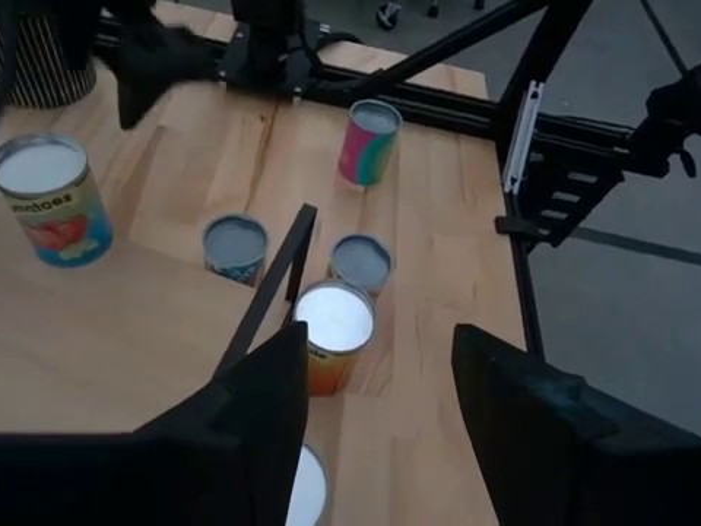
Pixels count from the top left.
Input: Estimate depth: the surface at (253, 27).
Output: The surface at (253, 27) sits about 25.2 in away.
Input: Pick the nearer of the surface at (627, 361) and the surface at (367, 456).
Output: The surface at (367, 456) is closest.
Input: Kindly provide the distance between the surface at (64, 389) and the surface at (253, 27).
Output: It comes to 20.1 in.
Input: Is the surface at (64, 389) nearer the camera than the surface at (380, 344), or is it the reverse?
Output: The closer one is the surface at (64, 389).
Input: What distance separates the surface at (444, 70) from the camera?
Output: It's 32.6 in away.
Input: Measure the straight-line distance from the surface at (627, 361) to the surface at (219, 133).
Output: About 61.7 in, straight-line.
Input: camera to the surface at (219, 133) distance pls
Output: Maybe 24.6 in.
